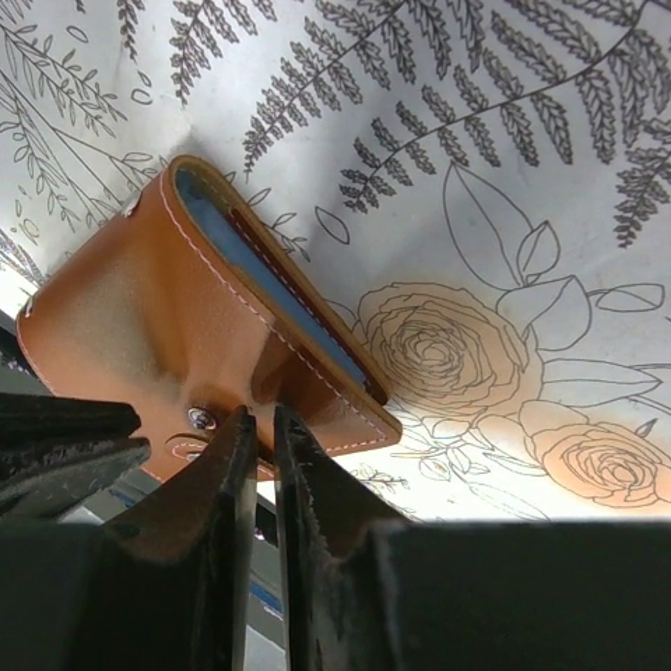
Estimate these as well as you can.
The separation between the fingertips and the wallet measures thirty-one millimetres.
